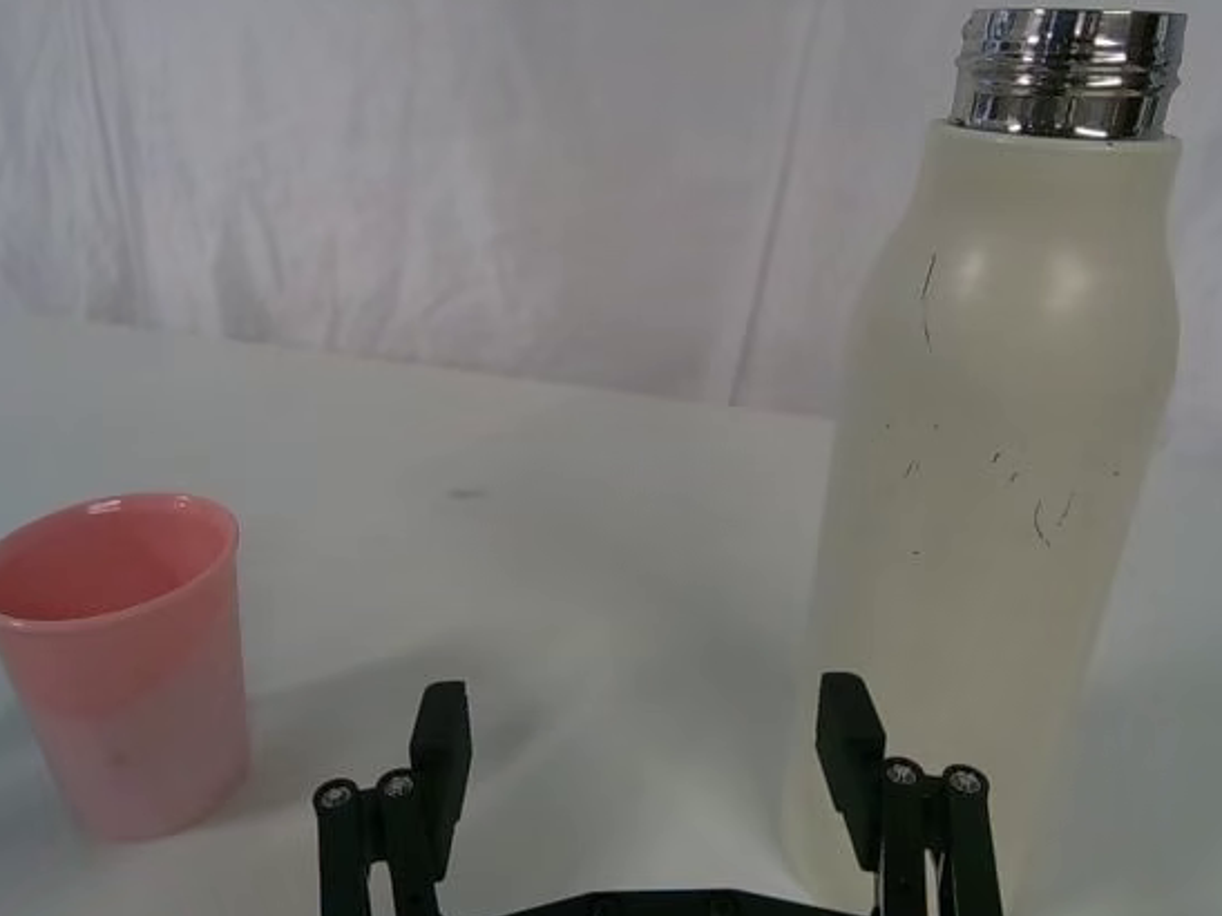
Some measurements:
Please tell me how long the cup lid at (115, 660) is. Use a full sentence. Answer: In real life, the cup lid at (115, 660) is about 4.0 in long.
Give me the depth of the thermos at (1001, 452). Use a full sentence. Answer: Looking through the camera, the thermos at (1001, 452) is about 6.8 in away.
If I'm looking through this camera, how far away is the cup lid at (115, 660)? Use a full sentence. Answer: From the lens, the cup lid at (115, 660) is about 8.8 in away.
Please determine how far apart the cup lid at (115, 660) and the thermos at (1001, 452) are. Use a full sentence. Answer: The cup lid at (115, 660) and the thermos at (1001, 452) sit about 8.5 in from each other.
